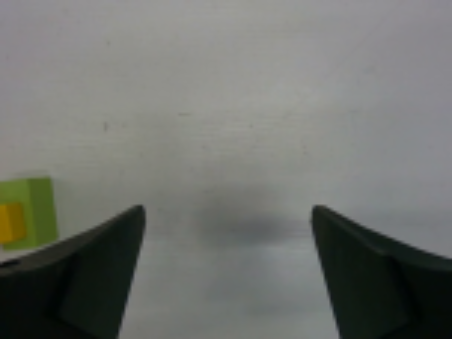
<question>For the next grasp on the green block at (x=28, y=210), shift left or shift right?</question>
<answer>Left.</answer>
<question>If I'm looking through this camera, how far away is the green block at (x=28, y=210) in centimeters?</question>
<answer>About 19.0 centimetres.</answer>
